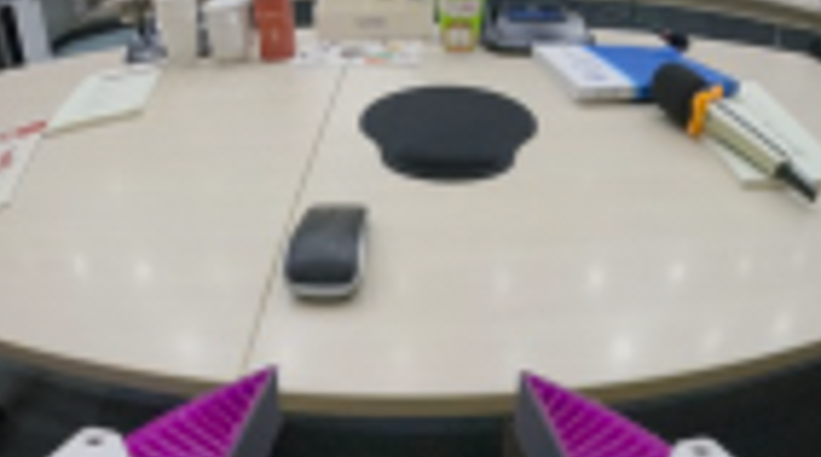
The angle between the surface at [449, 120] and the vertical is 89°.
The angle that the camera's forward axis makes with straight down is 53°.
